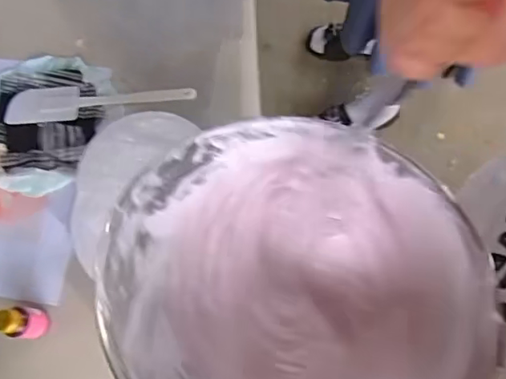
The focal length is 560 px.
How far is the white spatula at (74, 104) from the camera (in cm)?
69.4
